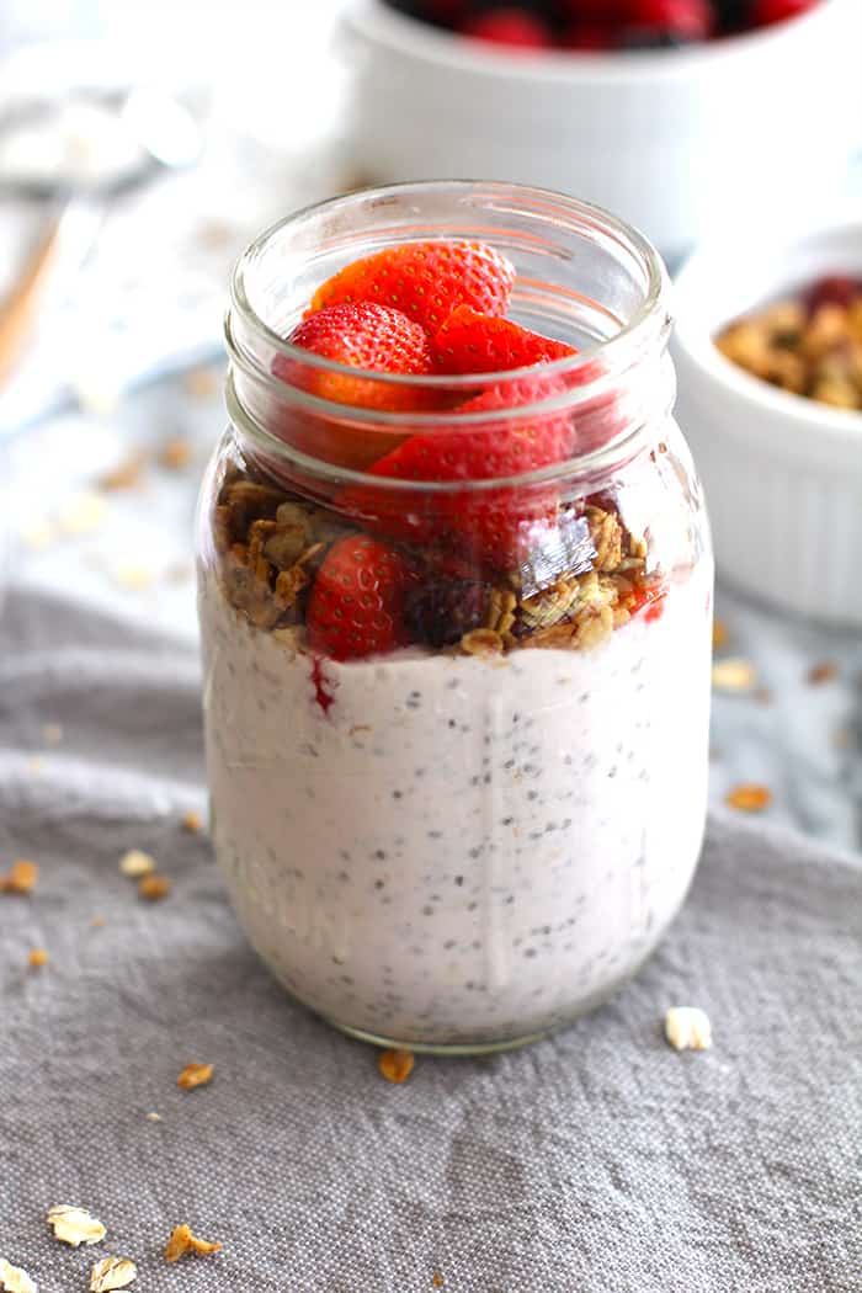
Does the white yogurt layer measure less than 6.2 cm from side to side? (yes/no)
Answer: no
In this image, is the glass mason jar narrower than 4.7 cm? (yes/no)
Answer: no
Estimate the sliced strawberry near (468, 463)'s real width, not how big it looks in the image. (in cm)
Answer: approximately 2.3 cm
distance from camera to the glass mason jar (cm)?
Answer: approximately 38.4 cm
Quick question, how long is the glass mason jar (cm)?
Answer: approximately 13.7 cm
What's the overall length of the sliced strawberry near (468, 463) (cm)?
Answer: approximately 3.3 cm
